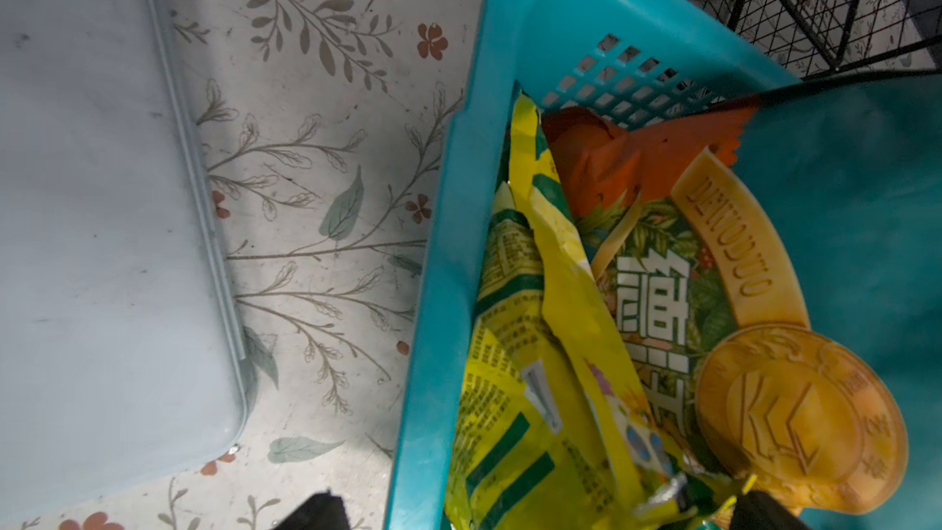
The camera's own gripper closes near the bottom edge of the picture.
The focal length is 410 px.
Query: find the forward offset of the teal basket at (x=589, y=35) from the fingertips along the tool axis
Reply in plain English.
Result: Something like 111mm.
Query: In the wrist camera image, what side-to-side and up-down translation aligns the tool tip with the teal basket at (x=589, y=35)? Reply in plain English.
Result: 21mm right and 95mm up in the gripper's own frame.
